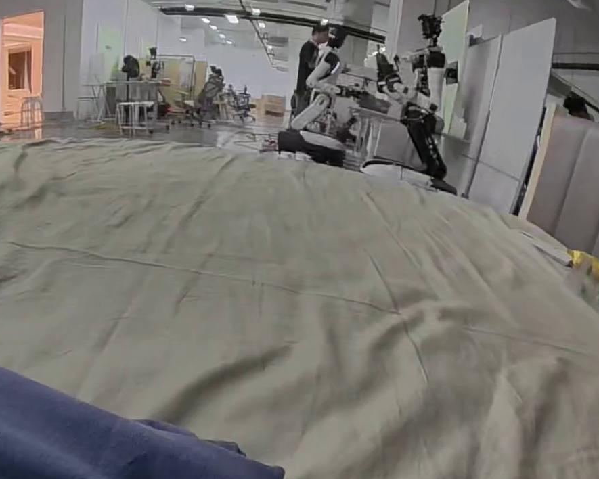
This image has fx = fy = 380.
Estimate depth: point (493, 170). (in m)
2.99
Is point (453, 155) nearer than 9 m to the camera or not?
Yes.
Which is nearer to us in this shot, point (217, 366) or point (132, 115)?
point (217, 366)
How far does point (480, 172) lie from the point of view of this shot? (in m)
3.25
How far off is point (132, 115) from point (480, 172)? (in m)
4.28
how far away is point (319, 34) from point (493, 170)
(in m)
2.27
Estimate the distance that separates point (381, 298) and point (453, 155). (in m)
3.95
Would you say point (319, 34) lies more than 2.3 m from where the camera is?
Yes.
